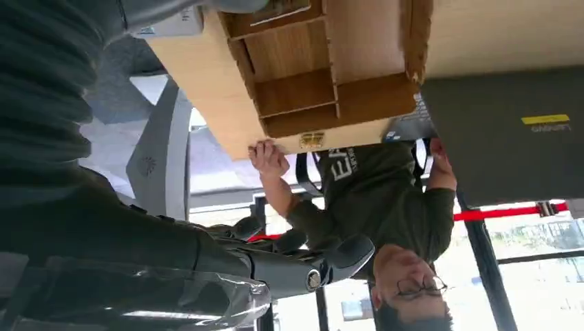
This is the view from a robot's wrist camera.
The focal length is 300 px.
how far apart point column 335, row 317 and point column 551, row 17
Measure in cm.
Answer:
380.2 centimeters
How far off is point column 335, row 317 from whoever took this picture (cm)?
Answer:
362.8 centimeters
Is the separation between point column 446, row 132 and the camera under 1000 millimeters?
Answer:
yes
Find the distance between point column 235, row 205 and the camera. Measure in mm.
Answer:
3916 millimeters
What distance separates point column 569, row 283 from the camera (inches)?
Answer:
107.4 inches
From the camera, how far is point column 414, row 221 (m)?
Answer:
0.984 meters
